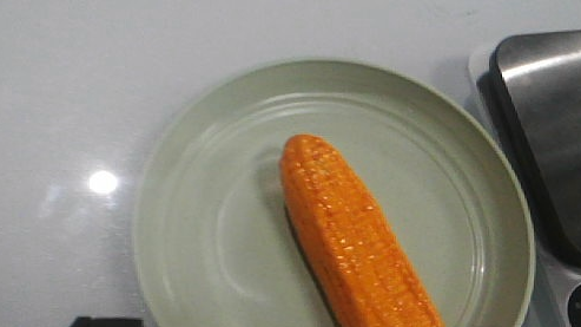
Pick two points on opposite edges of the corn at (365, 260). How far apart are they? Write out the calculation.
Physical size ≈ 4.2 cm
Endpoints: (318, 286), (400, 243)
Size in the image = √((400 - 318)² + (286 - 243)²) = 93 px
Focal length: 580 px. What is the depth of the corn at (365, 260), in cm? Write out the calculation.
Distance = focal length × physical size / size in the image = 580 × 4.2 / 93 = 26.2 cm
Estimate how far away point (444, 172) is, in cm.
32.3
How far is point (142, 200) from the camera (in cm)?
27.7
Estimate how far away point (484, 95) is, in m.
0.332
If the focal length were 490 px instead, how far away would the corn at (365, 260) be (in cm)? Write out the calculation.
Distance = focal length × physical size / size in the image = 490 × 4.2 / 93 = 22.1 cm
